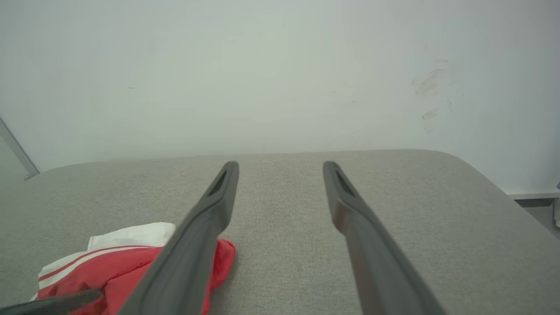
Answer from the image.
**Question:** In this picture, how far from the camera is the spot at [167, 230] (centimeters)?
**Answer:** 29.8

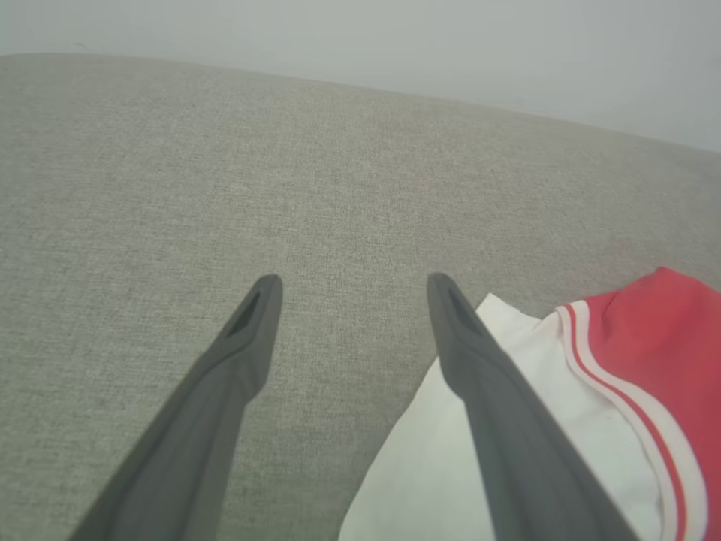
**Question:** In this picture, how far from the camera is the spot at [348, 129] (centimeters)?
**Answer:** 29.8

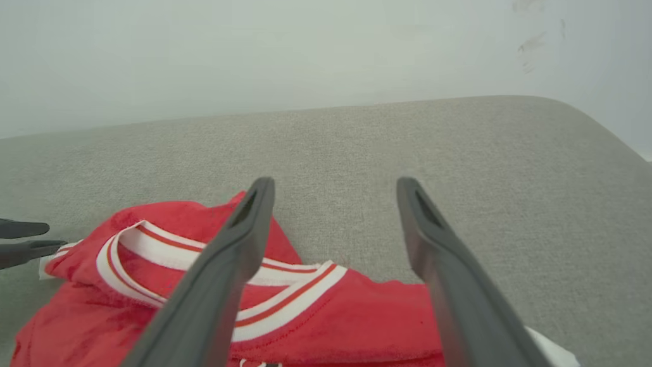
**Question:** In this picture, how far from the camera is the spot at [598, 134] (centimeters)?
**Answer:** 36.5

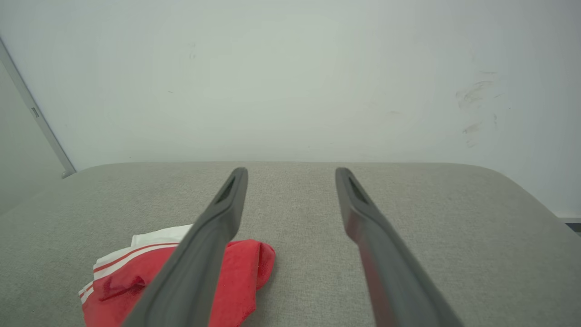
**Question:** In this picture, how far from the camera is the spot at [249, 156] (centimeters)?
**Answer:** 74.2

